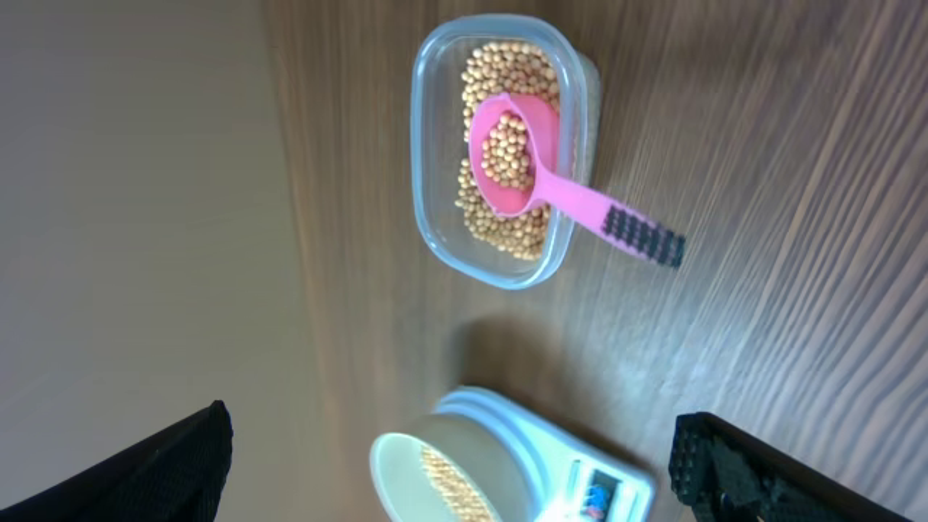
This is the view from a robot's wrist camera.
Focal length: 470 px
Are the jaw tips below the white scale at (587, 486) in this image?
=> No
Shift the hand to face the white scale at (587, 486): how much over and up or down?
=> Right: 109 millimeters and down: 271 millimeters
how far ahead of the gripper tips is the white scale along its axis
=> 213 millimeters
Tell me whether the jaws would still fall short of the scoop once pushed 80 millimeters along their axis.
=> Yes
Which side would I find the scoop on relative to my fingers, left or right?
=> Right
